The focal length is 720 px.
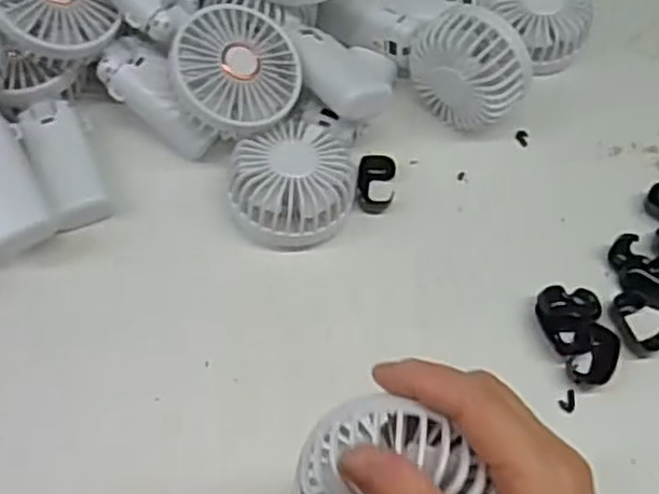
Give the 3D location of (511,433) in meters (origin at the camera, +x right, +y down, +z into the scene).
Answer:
(0.065, 0.066, 0.257)

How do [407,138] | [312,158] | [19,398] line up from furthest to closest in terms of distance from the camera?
1. [407,138]
2. [312,158]
3. [19,398]

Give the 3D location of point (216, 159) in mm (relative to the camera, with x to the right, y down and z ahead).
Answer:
(-84, -65, 533)

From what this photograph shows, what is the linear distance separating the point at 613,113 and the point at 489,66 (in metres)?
0.150

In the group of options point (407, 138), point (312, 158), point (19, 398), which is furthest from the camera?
point (407, 138)

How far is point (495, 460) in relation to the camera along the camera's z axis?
25.7 cm

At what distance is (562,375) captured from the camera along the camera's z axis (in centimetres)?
46.6

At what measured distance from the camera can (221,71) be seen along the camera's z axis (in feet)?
1.568

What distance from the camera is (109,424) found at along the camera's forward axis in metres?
0.430

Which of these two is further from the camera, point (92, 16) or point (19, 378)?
point (92, 16)

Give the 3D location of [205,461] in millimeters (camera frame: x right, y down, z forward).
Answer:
(-75, 129, 432)

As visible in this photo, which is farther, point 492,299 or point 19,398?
point 492,299

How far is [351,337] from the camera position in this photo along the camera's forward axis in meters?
0.478

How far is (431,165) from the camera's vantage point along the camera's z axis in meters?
0.552

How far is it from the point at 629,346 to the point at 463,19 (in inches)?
9.91

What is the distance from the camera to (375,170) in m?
0.525

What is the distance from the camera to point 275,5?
1.768 feet

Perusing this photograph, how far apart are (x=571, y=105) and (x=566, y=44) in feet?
0.159

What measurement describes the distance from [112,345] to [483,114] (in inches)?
11.97

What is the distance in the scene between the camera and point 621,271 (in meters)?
0.509

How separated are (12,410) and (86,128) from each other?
205 millimetres

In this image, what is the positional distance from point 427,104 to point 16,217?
313 millimetres

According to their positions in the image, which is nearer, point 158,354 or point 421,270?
point 158,354
